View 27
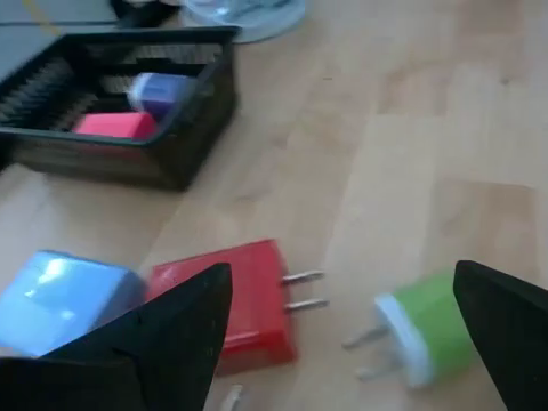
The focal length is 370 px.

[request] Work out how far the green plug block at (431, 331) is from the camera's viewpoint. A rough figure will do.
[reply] Around 12 cm.
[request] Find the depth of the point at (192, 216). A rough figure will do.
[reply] Around 22 cm.
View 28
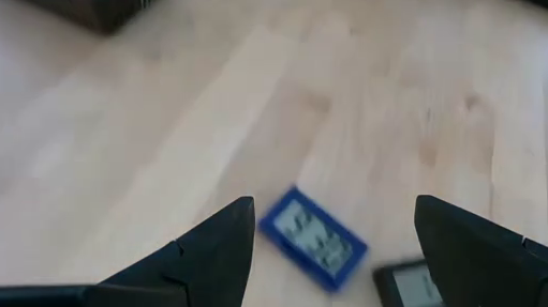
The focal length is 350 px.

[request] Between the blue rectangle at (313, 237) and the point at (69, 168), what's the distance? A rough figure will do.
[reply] Around 16 cm.
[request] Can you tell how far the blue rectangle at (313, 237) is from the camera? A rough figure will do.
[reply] Around 21 cm.
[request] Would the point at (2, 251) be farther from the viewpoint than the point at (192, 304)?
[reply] Yep.
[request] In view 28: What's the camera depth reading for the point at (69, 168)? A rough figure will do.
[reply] Around 23 cm.
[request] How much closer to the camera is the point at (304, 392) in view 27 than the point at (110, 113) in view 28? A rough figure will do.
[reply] 11 cm.
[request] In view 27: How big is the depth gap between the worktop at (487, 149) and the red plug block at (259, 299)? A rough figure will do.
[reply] Around 5 cm.
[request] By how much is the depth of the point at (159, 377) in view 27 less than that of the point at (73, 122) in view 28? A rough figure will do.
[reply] 18 cm.
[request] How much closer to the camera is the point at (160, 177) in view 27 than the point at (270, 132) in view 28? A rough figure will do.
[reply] 4 cm.
